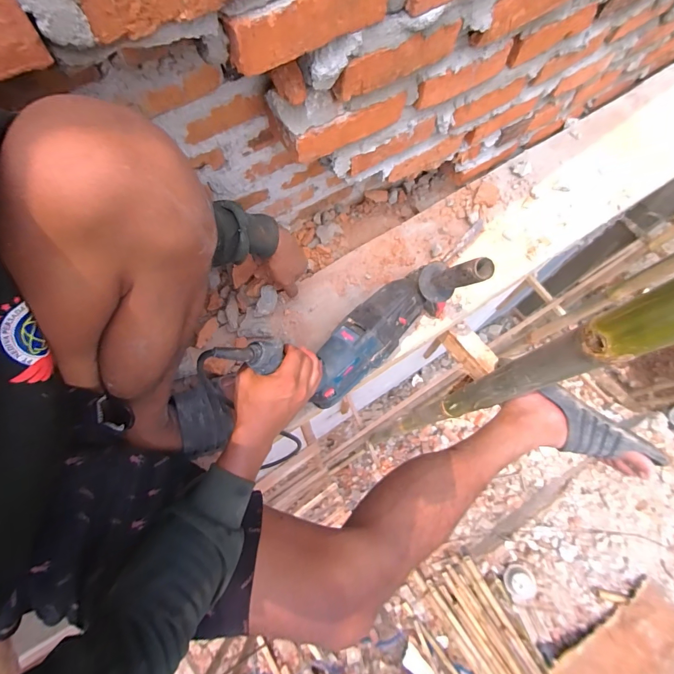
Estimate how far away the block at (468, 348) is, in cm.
73.2
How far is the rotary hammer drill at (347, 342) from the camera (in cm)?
52.6
